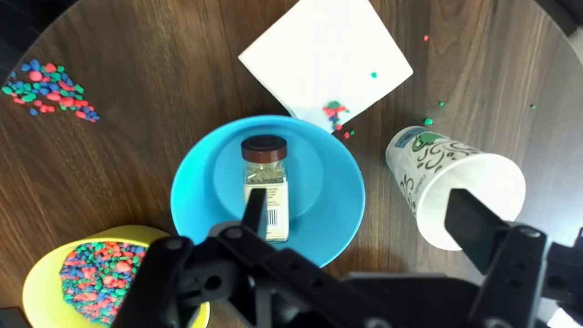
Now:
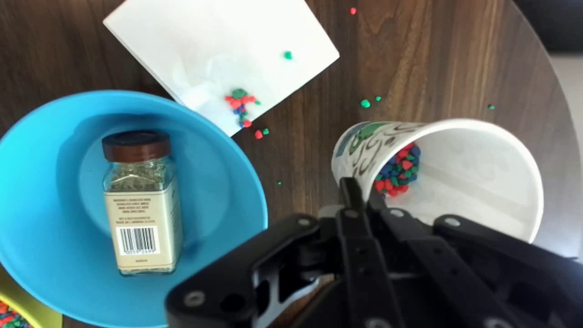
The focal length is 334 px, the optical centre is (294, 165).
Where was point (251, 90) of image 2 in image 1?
[343, 102]
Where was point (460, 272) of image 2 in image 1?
on the gripper
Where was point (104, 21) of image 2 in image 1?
[239, 56]
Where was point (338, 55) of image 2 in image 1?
[412, 72]
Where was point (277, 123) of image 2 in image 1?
[361, 125]
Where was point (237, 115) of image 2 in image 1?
[331, 121]
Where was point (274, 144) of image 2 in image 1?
[358, 142]
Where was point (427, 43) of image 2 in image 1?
[483, 59]
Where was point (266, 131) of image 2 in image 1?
[352, 132]
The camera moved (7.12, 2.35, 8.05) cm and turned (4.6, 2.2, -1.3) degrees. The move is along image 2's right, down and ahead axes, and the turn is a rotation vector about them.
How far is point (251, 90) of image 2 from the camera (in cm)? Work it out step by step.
In image 1: (343, 102)
Lens distortion: small
Without the rotation = (343, 102) rotated by (-4.6, -2.2, 1.3) degrees = (331, 131)
Shift in x = 331 - 251 = 80 px
Pixels from centre = 331 - 294 = 37 px
Depth = (focal length × move right - pixels from centre × move ahead) / shift = (334 × 7.12 - 37 × 8.05) / 80 = (2378.08 - 297.85) / 80 = 2080.23 / 80 = 26.0 cm
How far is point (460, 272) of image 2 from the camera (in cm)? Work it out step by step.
In image 1: it moves with the camera, so can't triangulate
Depth by eye ≈ 8.8 cm
